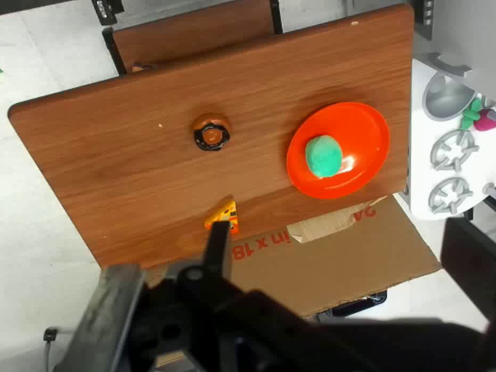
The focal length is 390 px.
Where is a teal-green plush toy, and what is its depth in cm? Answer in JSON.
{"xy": [324, 151], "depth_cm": 64.2}
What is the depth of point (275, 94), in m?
0.598
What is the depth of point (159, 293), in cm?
11.5
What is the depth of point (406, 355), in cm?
8.7
